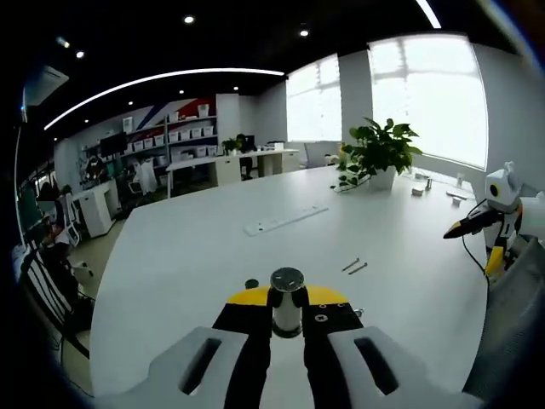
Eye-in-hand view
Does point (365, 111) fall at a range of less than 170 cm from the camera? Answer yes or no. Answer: No
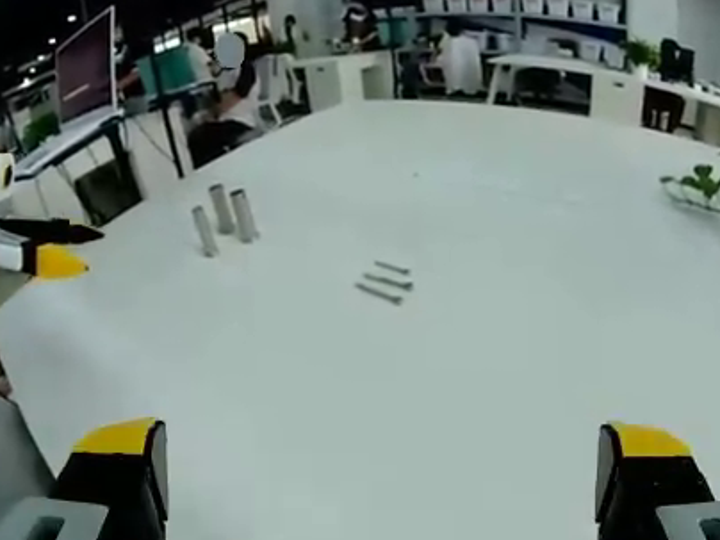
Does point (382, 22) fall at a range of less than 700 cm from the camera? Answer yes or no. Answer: Yes
